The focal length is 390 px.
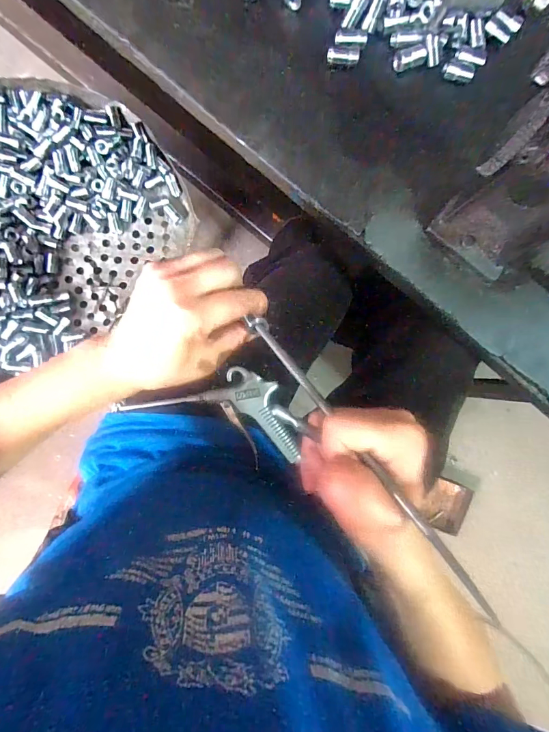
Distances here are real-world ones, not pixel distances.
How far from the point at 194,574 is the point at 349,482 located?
0.131 metres

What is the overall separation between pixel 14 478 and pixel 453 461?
42.19 inches

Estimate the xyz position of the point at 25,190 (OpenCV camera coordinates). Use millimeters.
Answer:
(-321, -226, 499)

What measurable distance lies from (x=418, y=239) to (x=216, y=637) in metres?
0.349

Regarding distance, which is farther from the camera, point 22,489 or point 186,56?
point 22,489

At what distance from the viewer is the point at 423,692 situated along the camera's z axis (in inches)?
9.95

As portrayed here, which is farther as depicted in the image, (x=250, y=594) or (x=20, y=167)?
(x=20, y=167)

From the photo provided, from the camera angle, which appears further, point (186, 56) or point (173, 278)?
point (186, 56)

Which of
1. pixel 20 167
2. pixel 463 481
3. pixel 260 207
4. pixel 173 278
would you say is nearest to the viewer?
pixel 173 278

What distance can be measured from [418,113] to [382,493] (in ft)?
1.167

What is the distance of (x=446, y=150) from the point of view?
14.57 inches

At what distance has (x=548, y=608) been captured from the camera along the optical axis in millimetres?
1044

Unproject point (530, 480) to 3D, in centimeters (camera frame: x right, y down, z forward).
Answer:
(66.9, 29.8, 101.1)

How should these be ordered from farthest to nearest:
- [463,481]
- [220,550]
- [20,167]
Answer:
[463,481], [20,167], [220,550]

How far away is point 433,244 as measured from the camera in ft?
1.198

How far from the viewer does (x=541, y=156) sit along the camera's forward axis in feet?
0.862

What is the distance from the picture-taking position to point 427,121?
1.208 ft

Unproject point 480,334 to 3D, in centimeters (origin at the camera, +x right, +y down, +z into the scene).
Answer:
(20.0, -3.0, 37.7)

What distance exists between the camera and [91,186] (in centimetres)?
51.1

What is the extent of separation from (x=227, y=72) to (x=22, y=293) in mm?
357

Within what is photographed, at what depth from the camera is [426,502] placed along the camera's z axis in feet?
3.280

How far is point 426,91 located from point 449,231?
0.440 ft

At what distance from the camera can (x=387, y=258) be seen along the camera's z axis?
362 mm
